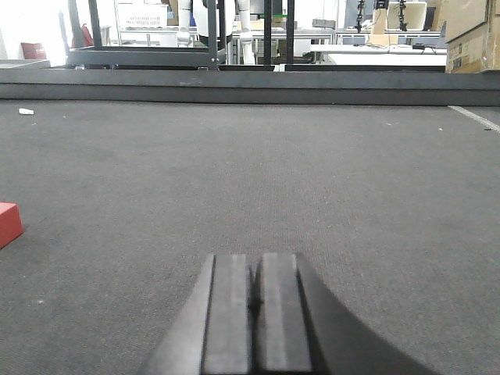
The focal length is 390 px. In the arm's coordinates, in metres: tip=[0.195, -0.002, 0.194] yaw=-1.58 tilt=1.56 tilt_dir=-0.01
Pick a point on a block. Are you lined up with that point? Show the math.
Block: at (12, 219)
Going straight down, the gripper lands at: (249, 270)
Gap right in the image ≈ -0.249 m
Gap up in the image ≈ 0.263 m
Image right, in the arm's axes = (cos(yaw), sin(yaw)) = (cos(-1.58), sin(-1.58)) = (-0.009, -1.000)
Image up, in the arm's axes = (-sin(yaw), cos(yaw)) = (1.000, -0.009)
Move = gap right × image right + gap up × image up = -0.249 × (-0.009, -1.000) + 0.263 × (1.000, -0.009) = (0.265, 0.247) m
Target = tip + move = (0.195, -0.002) + (0.265, 0.247) = (0.460, 0.245) m
Length of the move = √(0.265² + 0.247²) = 0.362 m
Lined up (within 0.02 m)? 0.362 ≥ 0.02, so no
